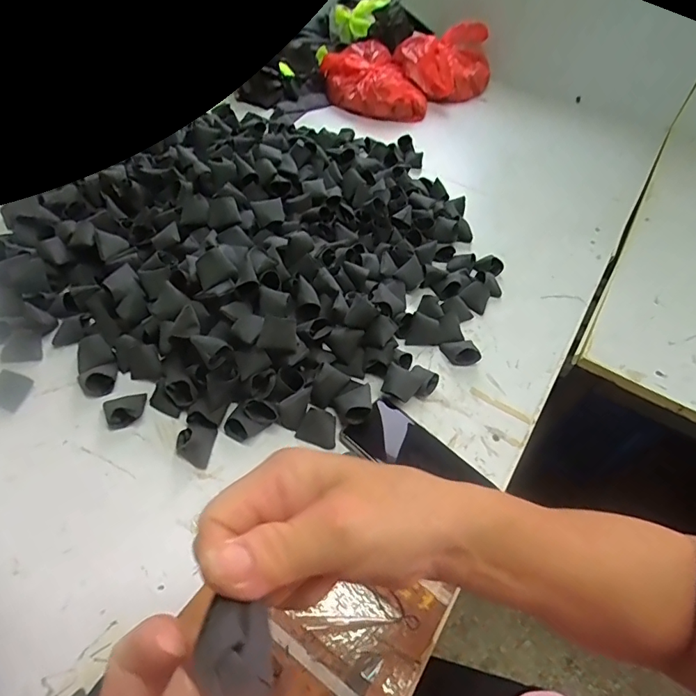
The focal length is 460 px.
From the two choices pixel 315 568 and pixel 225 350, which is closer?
pixel 315 568

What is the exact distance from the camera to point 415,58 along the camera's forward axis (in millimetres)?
1052

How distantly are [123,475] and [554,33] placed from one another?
4.173 ft

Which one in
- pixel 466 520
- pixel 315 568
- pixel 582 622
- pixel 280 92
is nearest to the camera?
pixel 315 568

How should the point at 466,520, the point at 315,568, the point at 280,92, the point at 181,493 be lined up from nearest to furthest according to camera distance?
the point at 315,568 → the point at 466,520 → the point at 181,493 → the point at 280,92

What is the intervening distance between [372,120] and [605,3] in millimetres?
482

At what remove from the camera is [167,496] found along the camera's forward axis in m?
0.449

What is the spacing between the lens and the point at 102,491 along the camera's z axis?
0.445 m

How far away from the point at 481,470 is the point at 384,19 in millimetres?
1086

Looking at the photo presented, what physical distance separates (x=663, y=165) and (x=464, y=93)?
1.513ft

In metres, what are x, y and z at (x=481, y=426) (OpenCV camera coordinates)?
(0.154, 0.090, 0.529)

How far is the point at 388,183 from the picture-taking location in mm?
800

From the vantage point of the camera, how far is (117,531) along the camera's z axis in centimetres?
42.2

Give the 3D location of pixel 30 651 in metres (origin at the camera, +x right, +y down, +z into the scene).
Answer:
(-0.246, 0.235, 0.358)

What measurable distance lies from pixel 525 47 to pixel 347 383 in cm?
116.0

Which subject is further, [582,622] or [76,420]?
[76,420]

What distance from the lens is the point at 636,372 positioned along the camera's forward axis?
1.928ft

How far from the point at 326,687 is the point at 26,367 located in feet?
1.500

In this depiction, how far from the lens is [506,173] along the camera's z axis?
1.168 metres

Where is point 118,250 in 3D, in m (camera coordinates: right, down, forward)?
(-0.302, -0.129, 0.607)

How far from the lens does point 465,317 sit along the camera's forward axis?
25.09 inches

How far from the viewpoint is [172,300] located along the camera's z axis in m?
0.532

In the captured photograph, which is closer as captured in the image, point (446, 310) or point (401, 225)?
point (446, 310)
